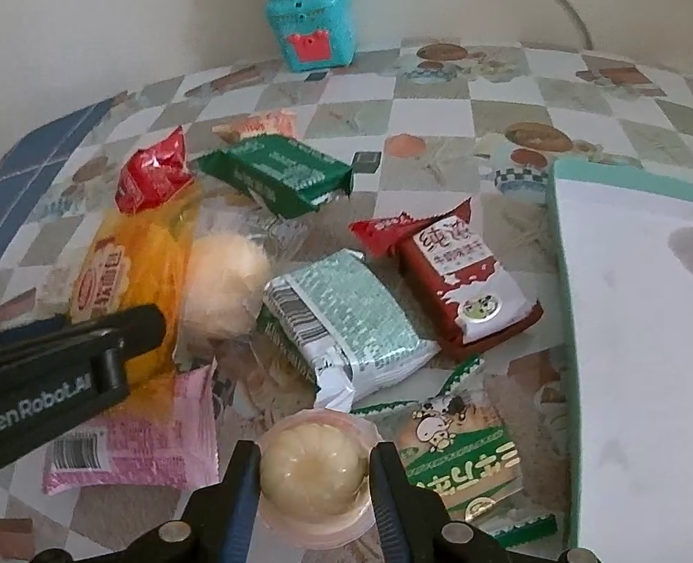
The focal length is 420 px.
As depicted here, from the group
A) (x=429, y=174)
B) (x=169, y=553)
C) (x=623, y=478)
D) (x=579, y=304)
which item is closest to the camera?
(x=169, y=553)

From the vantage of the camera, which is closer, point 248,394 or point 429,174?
point 248,394

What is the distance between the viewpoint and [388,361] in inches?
6.86

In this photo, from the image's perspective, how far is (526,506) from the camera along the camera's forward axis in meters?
0.147

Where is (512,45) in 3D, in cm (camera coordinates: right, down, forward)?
(18.5, -26.5, 38.9)

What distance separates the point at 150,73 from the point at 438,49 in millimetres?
383

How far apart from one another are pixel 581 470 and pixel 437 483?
2.19 inches

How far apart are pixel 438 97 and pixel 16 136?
749 mm

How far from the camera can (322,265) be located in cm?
19.7

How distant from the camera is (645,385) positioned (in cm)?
16.3

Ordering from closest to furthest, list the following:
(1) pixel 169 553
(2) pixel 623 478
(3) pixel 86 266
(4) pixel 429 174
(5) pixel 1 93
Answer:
(1) pixel 169 553 → (2) pixel 623 478 → (3) pixel 86 266 → (4) pixel 429 174 → (5) pixel 1 93

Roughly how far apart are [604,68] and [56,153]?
672 mm

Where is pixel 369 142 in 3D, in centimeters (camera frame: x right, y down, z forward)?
(1.9, -10.6, 30.8)

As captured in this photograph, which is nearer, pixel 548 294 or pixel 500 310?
pixel 500 310

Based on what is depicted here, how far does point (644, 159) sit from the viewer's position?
0.260 m

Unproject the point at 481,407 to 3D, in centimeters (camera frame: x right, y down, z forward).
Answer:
(5.4, 4.8, 15.6)

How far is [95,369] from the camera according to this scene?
87 mm

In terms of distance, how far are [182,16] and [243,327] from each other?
0.454 m

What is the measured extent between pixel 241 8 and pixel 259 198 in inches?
13.98

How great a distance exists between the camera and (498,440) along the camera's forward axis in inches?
5.82

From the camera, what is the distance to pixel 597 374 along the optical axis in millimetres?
172

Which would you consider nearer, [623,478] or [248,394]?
[623,478]

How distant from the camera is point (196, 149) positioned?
1.166 feet
